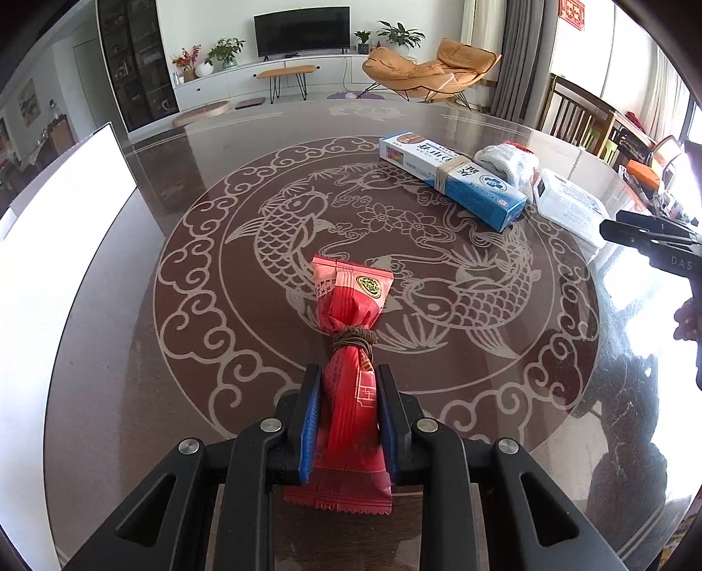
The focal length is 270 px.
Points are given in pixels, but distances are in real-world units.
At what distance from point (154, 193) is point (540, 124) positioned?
8.704 ft

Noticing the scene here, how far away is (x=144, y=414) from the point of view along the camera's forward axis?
0.353 feet

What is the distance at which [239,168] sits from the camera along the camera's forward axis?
0.818ft

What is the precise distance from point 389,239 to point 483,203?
3.23 inches

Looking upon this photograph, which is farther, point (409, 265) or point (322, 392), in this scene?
point (409, 265)

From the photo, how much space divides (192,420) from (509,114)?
2807mm

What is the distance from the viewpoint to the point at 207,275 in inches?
6.50

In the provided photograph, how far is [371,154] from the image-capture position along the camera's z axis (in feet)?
0.856

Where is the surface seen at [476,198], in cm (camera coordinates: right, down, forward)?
(9.7, -6.9, 18.9)

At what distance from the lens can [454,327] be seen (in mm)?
145

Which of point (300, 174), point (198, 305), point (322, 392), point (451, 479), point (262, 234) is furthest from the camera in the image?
point (300, 174)

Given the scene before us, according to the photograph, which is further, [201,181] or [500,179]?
[201,181]

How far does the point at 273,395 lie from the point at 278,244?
0.102 metres

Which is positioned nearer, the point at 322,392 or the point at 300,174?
the point at 322,392

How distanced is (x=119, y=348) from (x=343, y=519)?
171 mm

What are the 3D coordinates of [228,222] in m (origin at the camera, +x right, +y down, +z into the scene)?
(-0.097, -0.052, 0.197)

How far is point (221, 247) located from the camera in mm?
180

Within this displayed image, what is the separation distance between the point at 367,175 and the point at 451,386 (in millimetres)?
190

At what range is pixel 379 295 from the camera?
0.128m

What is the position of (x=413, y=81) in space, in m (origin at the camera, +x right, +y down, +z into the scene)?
(0.370, -1.211, 1.246)

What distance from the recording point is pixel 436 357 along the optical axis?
0.134m

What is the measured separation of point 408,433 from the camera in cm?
6.9

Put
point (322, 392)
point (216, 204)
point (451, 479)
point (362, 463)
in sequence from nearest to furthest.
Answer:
point (451, 479) < point (362, 463) < point (322, 392) < point (216, 204)
